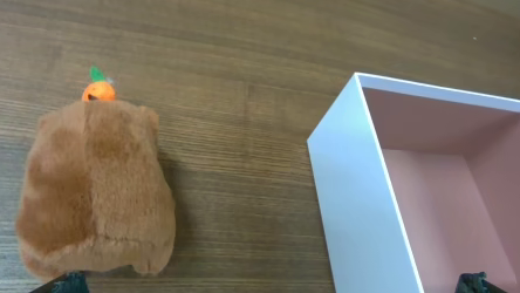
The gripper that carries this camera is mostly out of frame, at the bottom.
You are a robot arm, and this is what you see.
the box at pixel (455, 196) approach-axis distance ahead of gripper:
0.246 meters.
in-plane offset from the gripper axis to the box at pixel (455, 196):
0.179 meters right and 0.125 meters down.
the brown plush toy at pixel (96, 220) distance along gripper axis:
0.079 meters.
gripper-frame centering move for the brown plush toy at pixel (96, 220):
0.083 meters left and 0.035 meters down.
